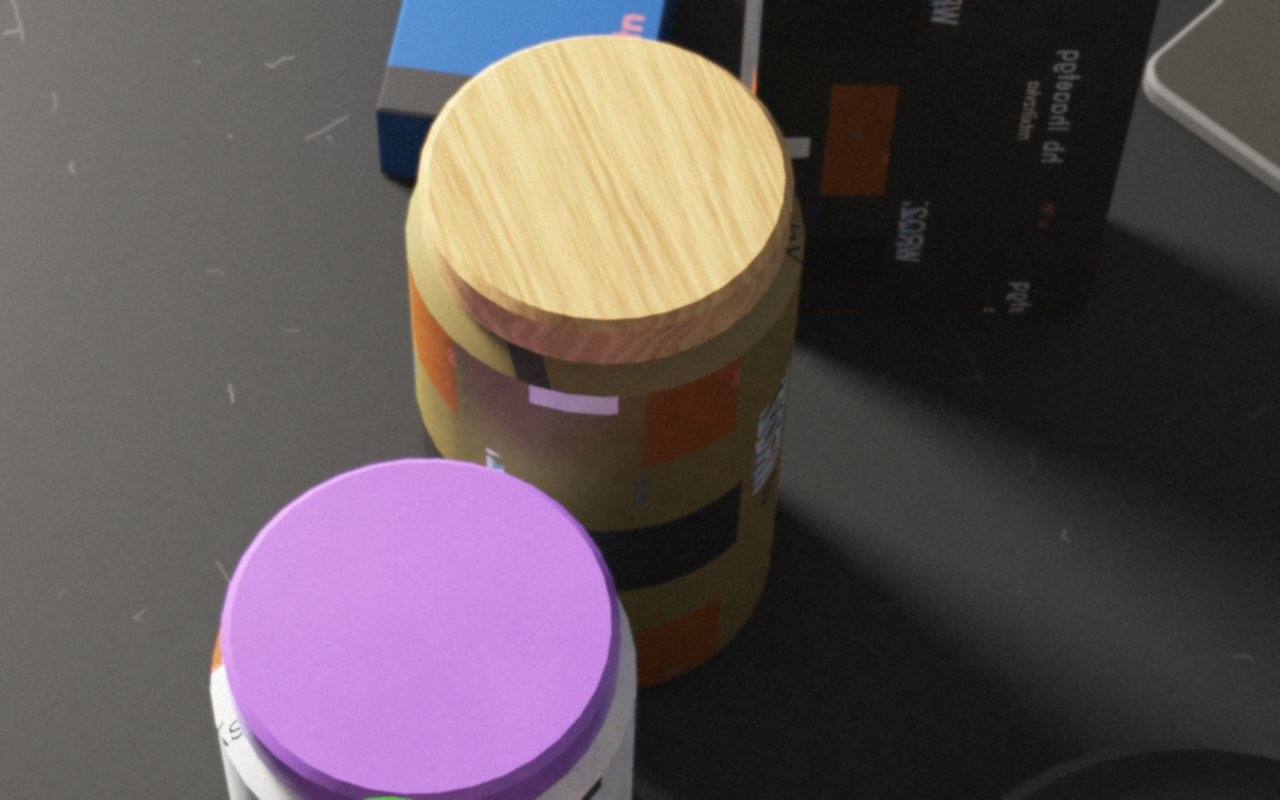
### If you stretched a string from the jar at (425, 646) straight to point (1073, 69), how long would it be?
0.22 m

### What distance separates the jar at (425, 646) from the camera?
0.63 m

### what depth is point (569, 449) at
0.66 m

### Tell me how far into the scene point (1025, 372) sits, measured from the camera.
0.80 m

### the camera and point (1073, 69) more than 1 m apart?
no

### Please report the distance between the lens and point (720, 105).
0.66 m

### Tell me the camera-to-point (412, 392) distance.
0.80 m

